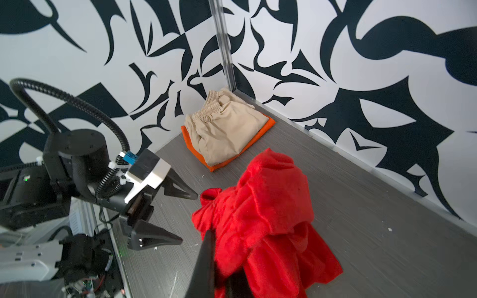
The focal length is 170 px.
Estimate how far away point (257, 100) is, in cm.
77.8
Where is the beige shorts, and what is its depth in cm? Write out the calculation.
Location: (222, 126)
Edges: (197, 151), (244, 101)
Span in the image = sqrt((244 - 197)^2 + (151 - 101)^2) = 69 px
Real span: about 25.1 cm
Depth = focal length * real span / span in the image = 170 * 25.1 / 69 = 61.8 cm
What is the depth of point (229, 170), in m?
0.591
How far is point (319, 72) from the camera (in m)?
0.472
